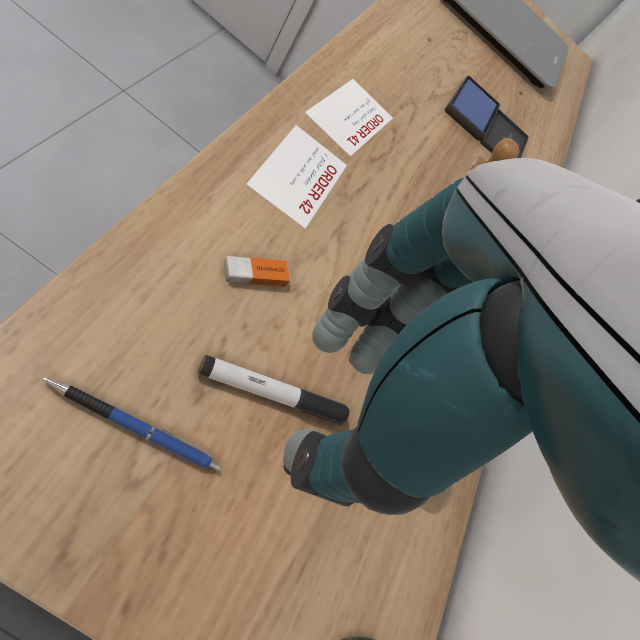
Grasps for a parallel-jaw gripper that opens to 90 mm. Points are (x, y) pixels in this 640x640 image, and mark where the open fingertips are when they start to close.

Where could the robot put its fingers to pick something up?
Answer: [[269, 414], [278, 373]]

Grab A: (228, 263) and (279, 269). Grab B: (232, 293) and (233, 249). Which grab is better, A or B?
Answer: B

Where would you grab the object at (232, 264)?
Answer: [[252, 253], [258, 294]]

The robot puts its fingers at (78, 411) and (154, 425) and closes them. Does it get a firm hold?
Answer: No

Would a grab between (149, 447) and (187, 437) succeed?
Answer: No

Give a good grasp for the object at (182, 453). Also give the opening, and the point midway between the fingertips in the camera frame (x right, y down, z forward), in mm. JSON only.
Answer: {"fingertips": [[122, 447], [144, 408]], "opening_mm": 32, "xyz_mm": [-136, 79, 381]}

